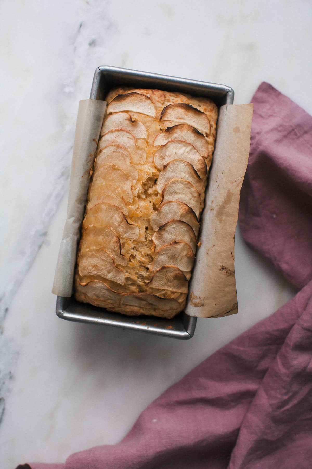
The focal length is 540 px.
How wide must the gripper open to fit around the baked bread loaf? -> Side to side, the width of the baked bread loaf is about 9.9 centimetres.
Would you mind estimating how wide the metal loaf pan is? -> Measured across, the metal loaf pan comes to 12.9 centimetres.
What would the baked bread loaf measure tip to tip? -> Based on the photo, the length of the baked bread loaf is estimated at 19.9 centimetres.
